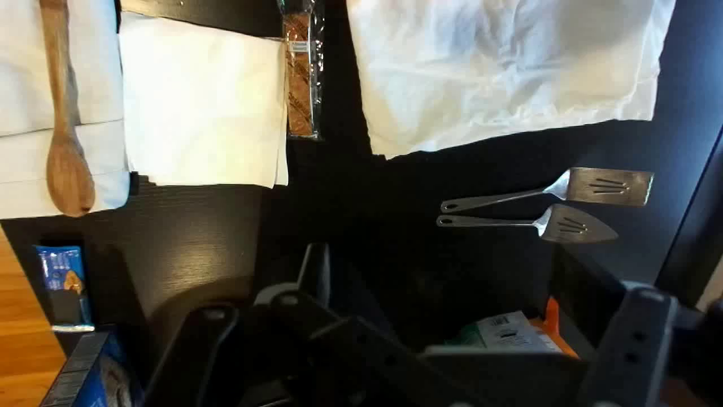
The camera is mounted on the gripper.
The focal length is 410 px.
Would you say the surface at (18,138) sits under 30 cm away from the camera? Reply YES or NO.
Answer: NO
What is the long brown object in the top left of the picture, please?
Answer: A wooden spoon
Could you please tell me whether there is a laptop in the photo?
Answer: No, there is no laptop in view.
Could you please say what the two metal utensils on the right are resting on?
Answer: A dark tabletop
Depth of the paper towel at (203,101) from the viewer? Tell me briefly.
Answer: Somewhere near 45.4 cm.
